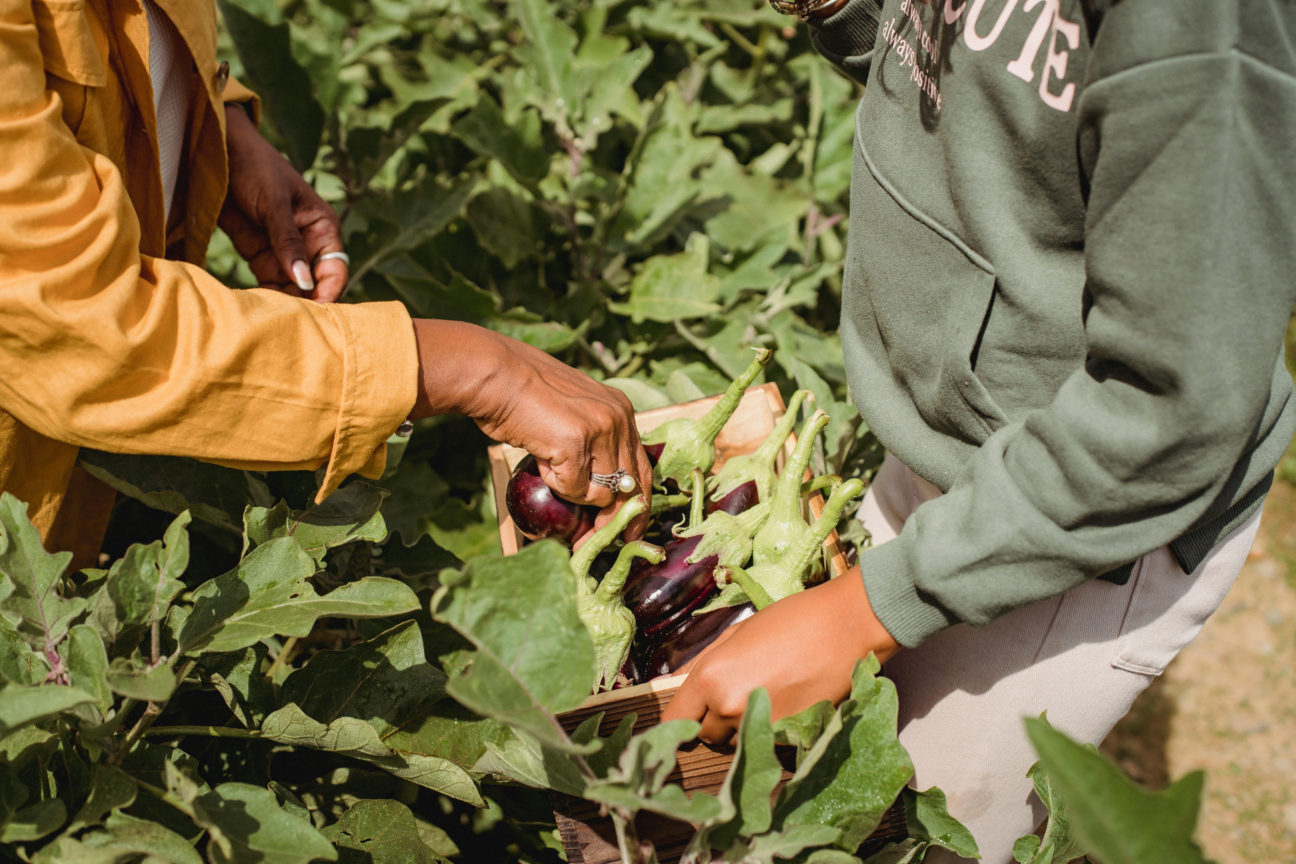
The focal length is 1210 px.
Of the spot at x=1138, y=126 and the hoodie front pocket, the camera is closer to the spot at x=1138, y=126.
For the spot at x=1227, y=75 versus the hoodie ribbed cuff @ x=901, y=596, the deeper object is the hoodie ribbed cuff @ x=901, y=596.
The z-distance from the camera to the spot at x=1004, y=28 is 66.6 centimeters.
The camera sees the spot at x=84, y=111 at a depth of 71.9 centimeters.
The estimated distance from the hoodie front pocket @ x=923, y=305 to the spot at x=1138, y=126 is 21.9 centimeters.
As the crow flies, the spot at x=1004, y=28 to the hoodie ribbed cuff @ x=901, y=596 is 32.3 centimeters.
